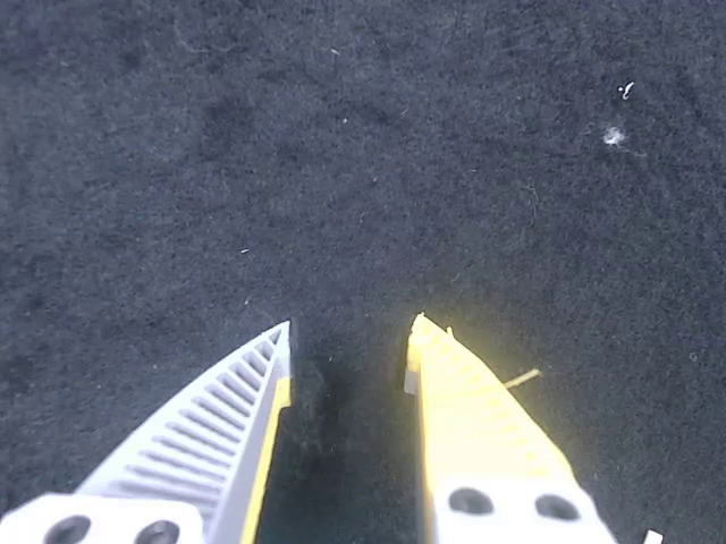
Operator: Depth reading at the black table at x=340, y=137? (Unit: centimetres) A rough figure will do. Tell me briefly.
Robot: About 16 cm from the camera.
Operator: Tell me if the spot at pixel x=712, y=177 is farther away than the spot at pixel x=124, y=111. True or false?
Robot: true
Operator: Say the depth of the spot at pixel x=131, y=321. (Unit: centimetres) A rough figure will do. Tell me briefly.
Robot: It's roughly 14 cm from the lens.
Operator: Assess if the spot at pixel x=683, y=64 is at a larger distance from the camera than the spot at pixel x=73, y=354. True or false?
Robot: true
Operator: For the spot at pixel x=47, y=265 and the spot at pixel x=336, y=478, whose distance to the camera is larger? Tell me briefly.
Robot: It would be the spot at pixel x=336, y=478.
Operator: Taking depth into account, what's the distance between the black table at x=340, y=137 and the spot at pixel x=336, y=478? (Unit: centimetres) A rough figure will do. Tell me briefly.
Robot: roughly 10 cm
